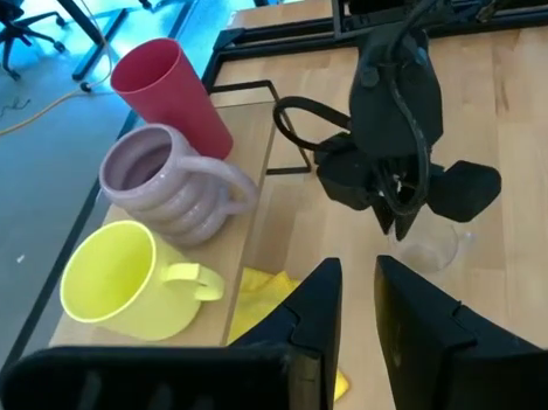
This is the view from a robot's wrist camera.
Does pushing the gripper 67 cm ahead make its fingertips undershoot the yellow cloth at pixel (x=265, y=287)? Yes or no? No
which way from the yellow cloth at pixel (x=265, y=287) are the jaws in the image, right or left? Right
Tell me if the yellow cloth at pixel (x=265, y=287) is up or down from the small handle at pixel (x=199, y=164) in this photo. Down
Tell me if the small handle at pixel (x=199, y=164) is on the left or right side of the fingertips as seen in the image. Left
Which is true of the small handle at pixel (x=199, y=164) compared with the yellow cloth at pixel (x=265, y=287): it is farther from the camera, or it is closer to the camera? Closer
